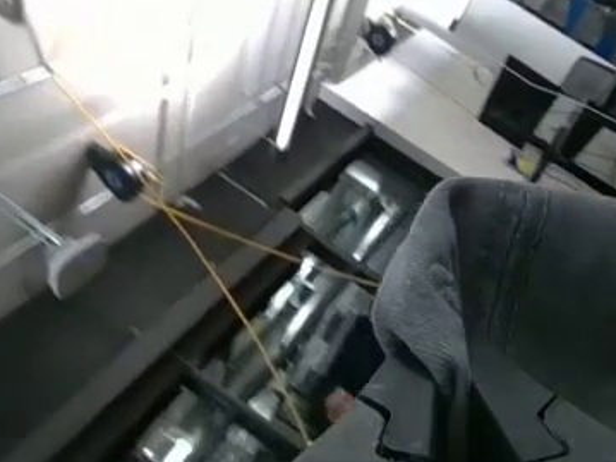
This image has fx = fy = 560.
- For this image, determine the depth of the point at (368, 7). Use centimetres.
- 544.0 cm
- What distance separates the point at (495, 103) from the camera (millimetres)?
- 3206 mm
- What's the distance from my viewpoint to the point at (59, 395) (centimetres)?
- 351.1 cm
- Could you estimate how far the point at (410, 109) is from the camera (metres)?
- 5.559 m
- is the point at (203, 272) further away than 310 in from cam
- no
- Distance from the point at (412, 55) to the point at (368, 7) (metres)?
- 0.745 m
